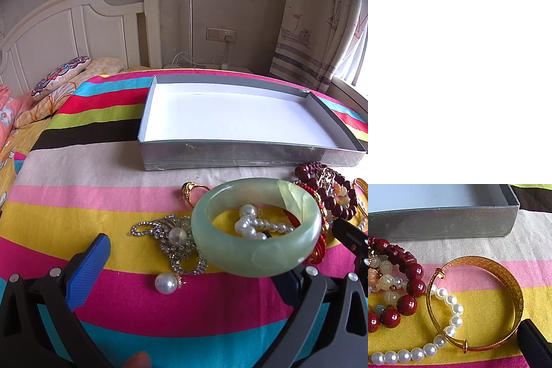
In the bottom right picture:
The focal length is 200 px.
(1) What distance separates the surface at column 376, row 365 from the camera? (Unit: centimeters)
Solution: 9.9 centimeters
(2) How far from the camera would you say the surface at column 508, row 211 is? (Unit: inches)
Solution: 5.4 inches
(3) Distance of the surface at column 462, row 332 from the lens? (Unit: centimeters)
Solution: 11.6 centimeters
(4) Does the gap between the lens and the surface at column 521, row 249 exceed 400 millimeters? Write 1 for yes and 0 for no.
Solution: 0
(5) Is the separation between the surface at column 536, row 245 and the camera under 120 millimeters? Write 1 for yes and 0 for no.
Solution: 0
